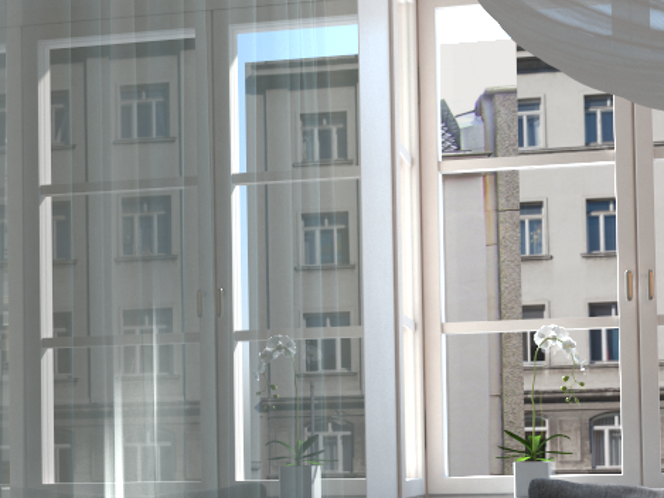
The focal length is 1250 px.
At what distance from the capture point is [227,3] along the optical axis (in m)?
2.16

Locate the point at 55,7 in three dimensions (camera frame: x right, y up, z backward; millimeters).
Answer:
(-313, 271, -1500)

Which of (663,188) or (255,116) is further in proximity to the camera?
(663,188)

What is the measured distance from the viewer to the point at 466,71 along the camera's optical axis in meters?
62.9

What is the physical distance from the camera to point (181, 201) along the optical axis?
1875 mm

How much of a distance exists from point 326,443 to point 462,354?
59.5 m

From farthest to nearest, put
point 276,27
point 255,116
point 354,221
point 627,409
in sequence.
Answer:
point 627,409 > point 354,221 > point 276,27 > point 255,116

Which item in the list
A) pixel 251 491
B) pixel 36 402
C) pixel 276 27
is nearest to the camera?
pixel 36 402

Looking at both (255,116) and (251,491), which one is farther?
(255,116)

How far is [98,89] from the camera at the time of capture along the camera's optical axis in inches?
63.1

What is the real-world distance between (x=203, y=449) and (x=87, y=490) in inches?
16.9

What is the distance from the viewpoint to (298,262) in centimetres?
253

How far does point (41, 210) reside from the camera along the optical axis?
1.42 meters

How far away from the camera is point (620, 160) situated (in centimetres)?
402

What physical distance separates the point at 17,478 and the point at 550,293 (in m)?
60.9

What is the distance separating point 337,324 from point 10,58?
156cm

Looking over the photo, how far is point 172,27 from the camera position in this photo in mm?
1886

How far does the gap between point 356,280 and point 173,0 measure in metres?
1.29

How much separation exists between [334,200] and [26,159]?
154cm

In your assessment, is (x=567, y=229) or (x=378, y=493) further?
(x=567, y=229)

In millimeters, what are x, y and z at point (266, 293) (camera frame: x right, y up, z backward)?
(-118, -82, -2292)

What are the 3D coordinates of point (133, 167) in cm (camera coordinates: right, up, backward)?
(-26, 10, -170)

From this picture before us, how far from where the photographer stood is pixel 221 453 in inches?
77.8
